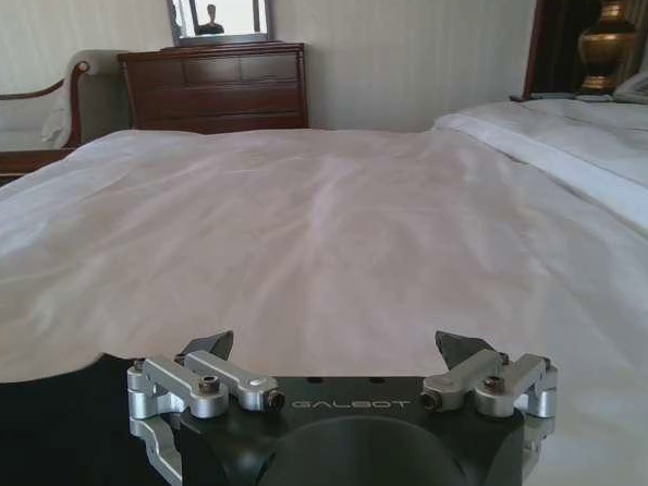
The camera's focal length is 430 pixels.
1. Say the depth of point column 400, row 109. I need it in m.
3.111 meters
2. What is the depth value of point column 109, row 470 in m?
0.243 meters
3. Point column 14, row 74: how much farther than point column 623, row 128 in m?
2.210 meters
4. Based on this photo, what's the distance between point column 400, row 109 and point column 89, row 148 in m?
2.434 meters
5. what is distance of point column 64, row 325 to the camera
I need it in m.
0.384 meters
